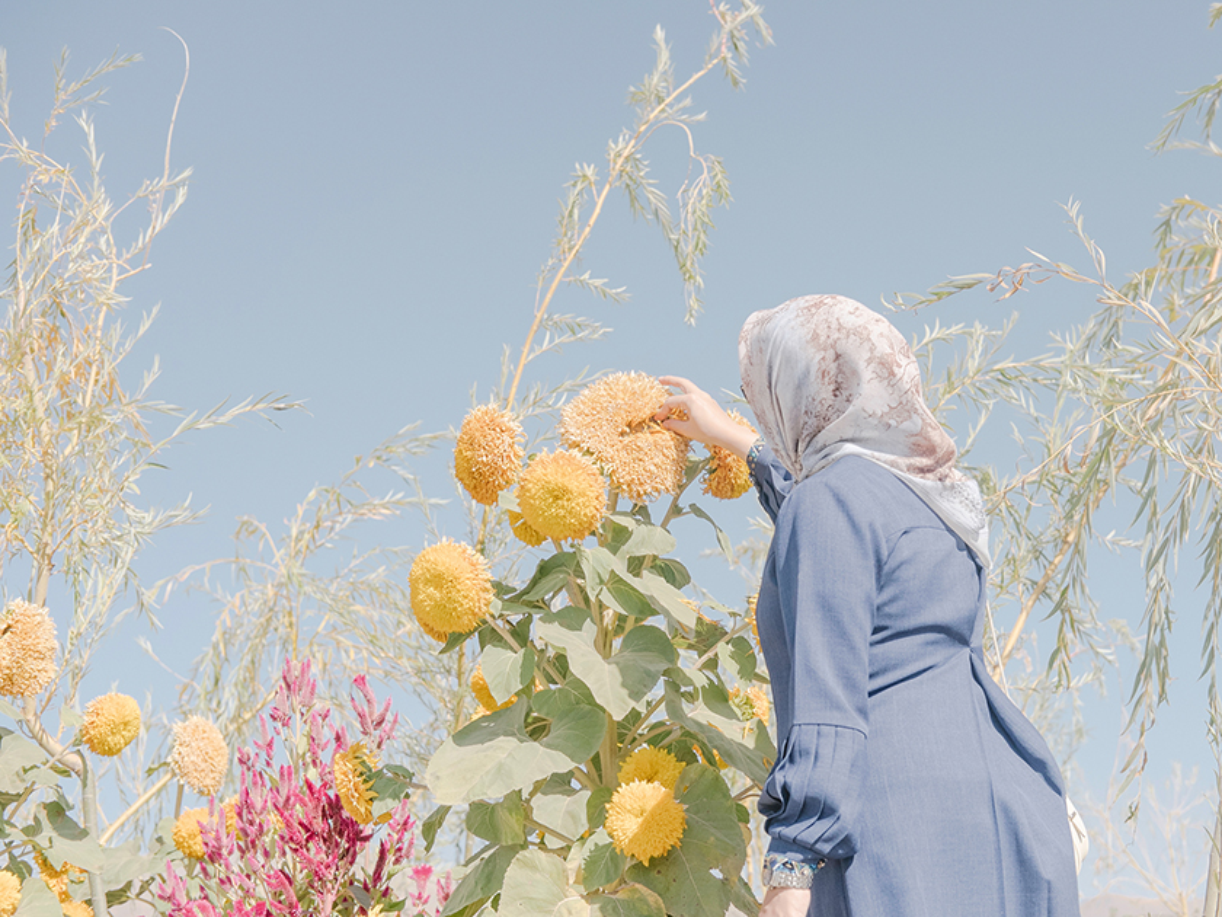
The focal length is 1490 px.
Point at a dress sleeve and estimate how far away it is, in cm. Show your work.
Pixel: (824, 673)
Opposite edges: (815, 859), (829, 486)
Span in the image = √((829 − 815)² + (859 − 486)²) = 373 px
Real span ≈ 46.3 cm
Depth = focal length × real span ÷ span in the image = 1490 × 46.3 ÷ 373 = 185.0 cm
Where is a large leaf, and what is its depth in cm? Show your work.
Pixel: (509, 754)
Opposite edges: (425, 779), (604, 725)
Span in the image = √((604 − 425)² + (779 − 725)²) = 187 px
Real span ≈ 26.9 cm
Depth = focal length × real span ÷ span in the image = 1490 × 26.9 ÷ 187 = 214.3 cm
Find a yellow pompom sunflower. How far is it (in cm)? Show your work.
Pixel: (627, 434)
Opposite edges: (588, 386), (674, 492)
Span in the image = √((674 − 588)² + (492 − 386)²) = 136 px
Real span ≈ 21.2 cm
Depth = focal length × real span ÷ span in the image = 1490 × 21.2 ÷ 136 = 232.3 cm
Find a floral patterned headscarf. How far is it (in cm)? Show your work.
Pixel: (853, 403)
Opposite edges: (754, 313), (987, 526)
Span in the image = √((987 − 754)² + (526 − 313)²) = 316 px
Real span ≈ 42.9 cm
Depth = focal length × real span ÷ span in the image = 1490 × 42.9 ÷ 316 = 202.3 cm
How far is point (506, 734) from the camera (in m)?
2.212
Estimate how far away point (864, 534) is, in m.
1.904
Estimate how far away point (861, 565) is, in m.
1.892
